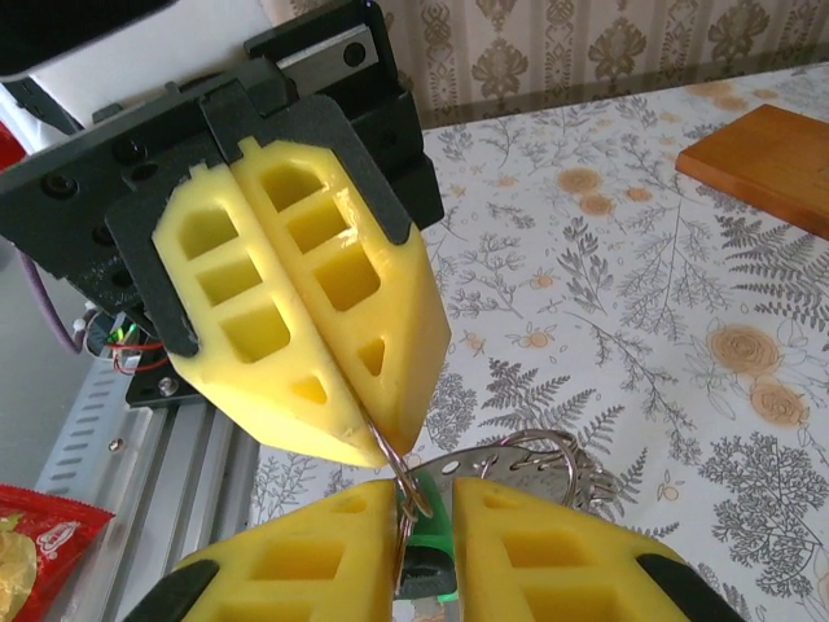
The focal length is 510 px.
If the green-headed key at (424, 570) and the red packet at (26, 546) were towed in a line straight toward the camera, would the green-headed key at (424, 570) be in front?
yes

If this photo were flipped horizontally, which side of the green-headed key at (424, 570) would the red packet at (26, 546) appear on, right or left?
right

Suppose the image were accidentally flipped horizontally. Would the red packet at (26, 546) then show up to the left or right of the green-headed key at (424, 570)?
right

